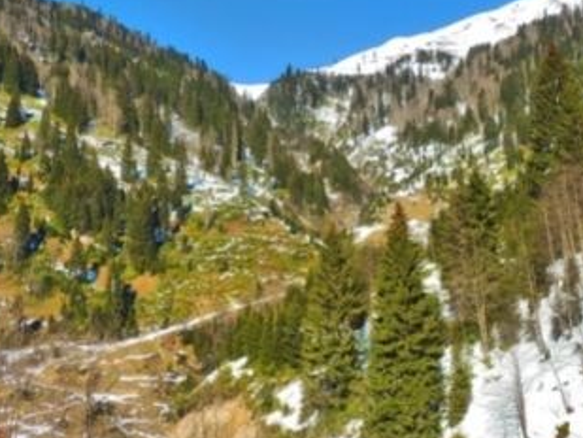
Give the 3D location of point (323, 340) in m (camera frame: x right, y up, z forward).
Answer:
(2.36, -8.98, 58.93)

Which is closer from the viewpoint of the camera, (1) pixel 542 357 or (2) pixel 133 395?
(1) pixel 542 357

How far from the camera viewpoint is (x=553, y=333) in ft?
165

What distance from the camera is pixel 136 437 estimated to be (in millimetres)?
60760

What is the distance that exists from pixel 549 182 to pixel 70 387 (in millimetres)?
33177

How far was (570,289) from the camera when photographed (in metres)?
48.3

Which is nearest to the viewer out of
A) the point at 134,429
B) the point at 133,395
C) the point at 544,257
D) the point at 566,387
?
the point at 566,387

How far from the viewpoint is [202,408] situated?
228 ft

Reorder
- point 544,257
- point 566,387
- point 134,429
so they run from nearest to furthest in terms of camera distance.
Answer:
point 566,387, point 544,257, point 134,429

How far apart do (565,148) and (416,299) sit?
625 inches

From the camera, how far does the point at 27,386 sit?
101 ft

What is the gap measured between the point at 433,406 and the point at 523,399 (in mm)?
8654

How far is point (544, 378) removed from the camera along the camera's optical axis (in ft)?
145

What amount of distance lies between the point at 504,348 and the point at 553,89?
2059 centimetres

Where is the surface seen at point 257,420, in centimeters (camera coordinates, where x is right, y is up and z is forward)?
(-268, -1592, 6300)

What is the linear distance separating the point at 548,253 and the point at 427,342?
32.7 ft

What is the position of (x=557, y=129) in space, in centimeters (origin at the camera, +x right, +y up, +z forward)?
(1942, 648, 5934)

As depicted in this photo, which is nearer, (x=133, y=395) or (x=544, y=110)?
(x=544, y=110)

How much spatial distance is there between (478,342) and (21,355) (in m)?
33.5

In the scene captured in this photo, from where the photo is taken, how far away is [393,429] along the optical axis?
48.9m

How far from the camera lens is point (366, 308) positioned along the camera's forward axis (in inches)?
2628

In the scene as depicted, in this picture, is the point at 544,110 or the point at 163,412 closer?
the point at 544,110

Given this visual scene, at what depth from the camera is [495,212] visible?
64088 millimetres
